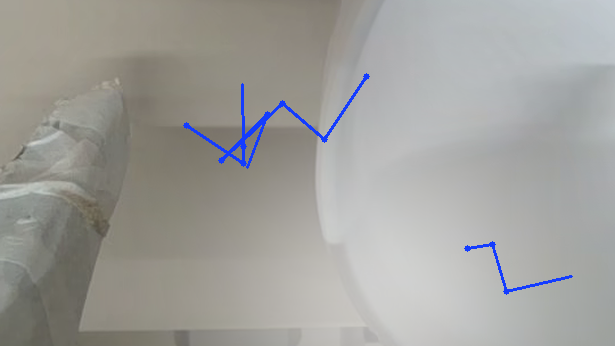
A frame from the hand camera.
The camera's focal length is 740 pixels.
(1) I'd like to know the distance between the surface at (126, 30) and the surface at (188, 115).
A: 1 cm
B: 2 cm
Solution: B
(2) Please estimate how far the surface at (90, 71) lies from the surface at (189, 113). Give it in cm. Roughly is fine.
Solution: 2 cm.
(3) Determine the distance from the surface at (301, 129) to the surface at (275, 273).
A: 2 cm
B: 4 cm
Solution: B
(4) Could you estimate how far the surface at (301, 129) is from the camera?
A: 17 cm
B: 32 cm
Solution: A
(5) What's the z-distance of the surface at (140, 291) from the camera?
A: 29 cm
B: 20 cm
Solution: B
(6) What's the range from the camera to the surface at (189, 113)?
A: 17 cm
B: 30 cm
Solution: A
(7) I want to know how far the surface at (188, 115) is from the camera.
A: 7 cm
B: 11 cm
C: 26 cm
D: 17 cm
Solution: D
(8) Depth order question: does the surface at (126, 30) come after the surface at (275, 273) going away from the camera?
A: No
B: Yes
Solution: A
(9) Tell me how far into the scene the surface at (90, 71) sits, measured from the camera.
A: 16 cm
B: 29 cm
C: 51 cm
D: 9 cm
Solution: A
